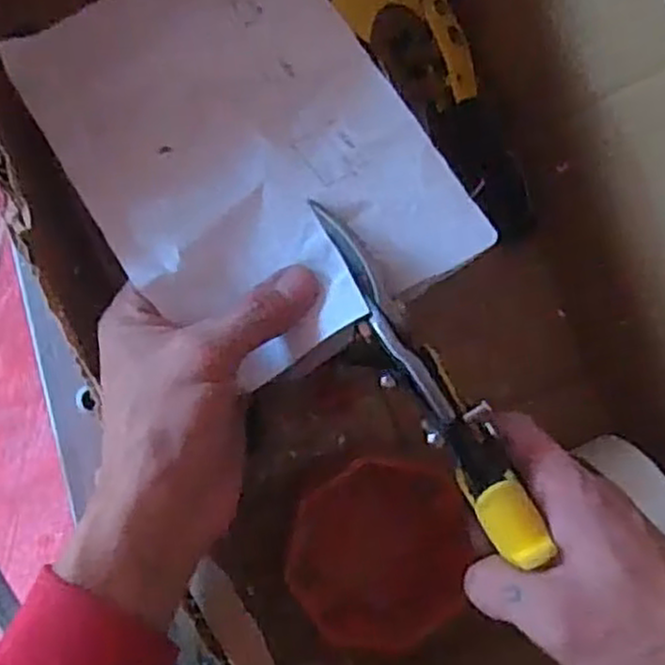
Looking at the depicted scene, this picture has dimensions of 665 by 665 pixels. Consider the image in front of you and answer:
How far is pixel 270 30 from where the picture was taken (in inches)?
13.25

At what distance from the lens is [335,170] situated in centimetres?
31.0

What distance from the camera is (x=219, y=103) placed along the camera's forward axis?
0.33 m

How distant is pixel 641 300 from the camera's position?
0.38m

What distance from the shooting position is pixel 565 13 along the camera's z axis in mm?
354

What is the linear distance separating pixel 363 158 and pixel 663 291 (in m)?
0.16

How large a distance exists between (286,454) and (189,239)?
0.570 feet

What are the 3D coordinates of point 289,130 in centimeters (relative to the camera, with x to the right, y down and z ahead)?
(-1.9, -8.7, 31.9)

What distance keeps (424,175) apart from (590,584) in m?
0.17

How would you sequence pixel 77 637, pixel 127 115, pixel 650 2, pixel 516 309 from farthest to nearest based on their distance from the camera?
pixel 516 309
pixel 127 115
pixel 650 2
pixel 77 637

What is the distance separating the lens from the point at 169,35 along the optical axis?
339 mm

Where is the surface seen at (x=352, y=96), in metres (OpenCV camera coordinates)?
(0.008, -0.104, 0.329)

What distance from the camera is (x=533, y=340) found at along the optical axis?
467mm

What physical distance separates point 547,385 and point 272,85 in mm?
257

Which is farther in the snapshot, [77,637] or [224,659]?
[224,659]

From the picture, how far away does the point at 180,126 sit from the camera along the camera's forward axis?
327mm

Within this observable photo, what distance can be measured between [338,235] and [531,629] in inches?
6.62

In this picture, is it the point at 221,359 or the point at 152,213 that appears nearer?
the point at 221,359

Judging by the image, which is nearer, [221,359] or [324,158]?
[221,359]

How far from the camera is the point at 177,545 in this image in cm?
27.6

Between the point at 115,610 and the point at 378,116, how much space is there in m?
0.23

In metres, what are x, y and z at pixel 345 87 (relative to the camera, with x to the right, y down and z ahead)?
(0.005, -0.108, 0.330)

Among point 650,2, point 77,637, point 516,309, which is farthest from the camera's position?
point 516,309
